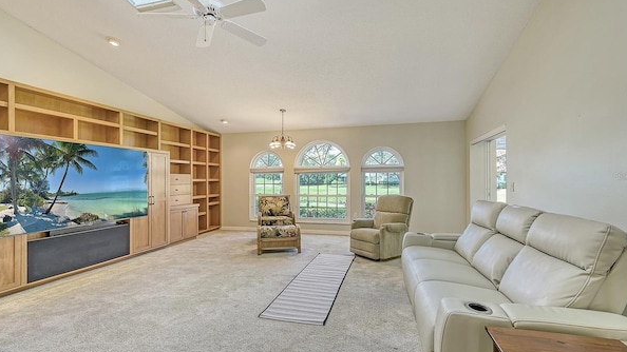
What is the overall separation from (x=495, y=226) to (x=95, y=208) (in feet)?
16.6

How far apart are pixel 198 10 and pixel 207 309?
2.68 meters

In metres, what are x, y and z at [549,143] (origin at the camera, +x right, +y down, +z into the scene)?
(2.35, -0.32, 2.82)

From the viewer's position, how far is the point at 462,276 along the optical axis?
233 cm

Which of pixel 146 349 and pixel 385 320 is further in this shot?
pixel 385 320

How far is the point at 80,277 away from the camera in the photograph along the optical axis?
3750mm

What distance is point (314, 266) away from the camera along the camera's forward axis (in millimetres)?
4144

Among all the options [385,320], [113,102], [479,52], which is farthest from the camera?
[113,102]

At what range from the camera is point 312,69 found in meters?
4.18

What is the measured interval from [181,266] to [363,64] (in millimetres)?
3930

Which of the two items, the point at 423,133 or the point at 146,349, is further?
the point at 423,133

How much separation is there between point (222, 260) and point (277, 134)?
3452 millimetres

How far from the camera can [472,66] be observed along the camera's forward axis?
3.95m

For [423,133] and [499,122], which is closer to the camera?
[499,122]

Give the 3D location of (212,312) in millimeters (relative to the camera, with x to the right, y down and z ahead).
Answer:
(-961, 1304, 2722)

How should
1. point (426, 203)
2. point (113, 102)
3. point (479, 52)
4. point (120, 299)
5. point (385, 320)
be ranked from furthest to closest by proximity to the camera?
1. point (426, 203)
2. point (113, 102)
3. point (479, 52)
4. point (120, 299)
5. point (385, 320)

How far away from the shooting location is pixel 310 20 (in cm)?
323

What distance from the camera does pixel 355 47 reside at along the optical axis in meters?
3.64

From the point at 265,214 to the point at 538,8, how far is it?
483 centimetres

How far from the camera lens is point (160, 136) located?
5727 millimetres

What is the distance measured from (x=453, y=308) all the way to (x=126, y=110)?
215 inches

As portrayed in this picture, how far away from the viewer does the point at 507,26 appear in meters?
3.19

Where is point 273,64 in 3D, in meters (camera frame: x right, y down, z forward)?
(-0.57, -1.61, 4.12)
